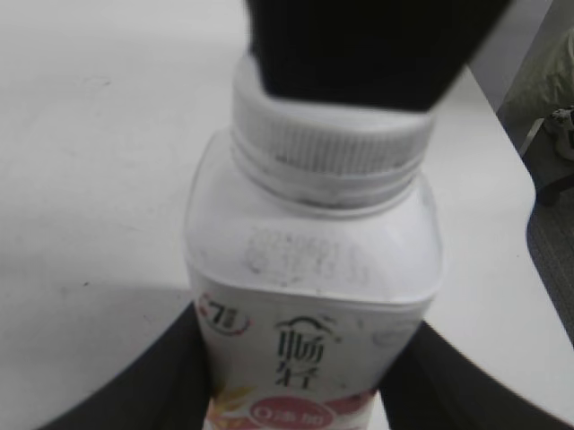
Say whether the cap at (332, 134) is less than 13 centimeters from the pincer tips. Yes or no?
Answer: yes
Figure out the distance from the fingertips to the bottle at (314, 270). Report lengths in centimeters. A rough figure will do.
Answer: 5 centimeters
